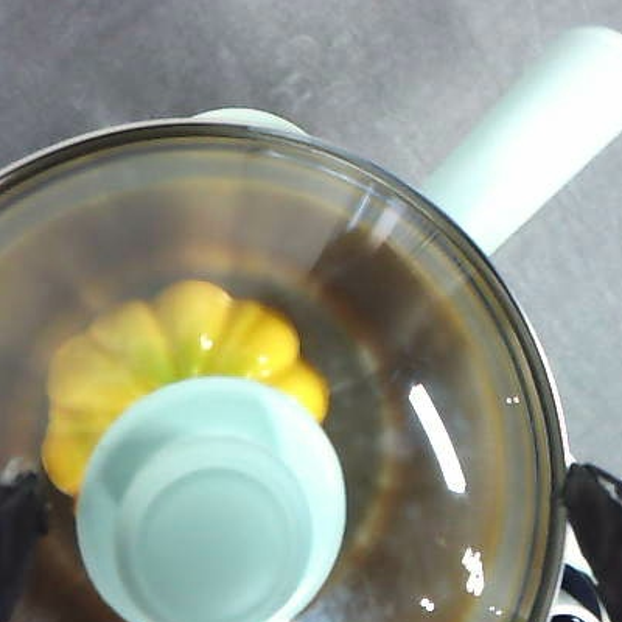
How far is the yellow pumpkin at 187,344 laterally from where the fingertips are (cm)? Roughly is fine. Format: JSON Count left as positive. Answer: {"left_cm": 3}
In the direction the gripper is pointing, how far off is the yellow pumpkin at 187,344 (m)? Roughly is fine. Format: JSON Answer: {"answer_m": 0.03}
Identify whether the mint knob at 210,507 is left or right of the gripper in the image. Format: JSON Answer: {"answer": "left"}
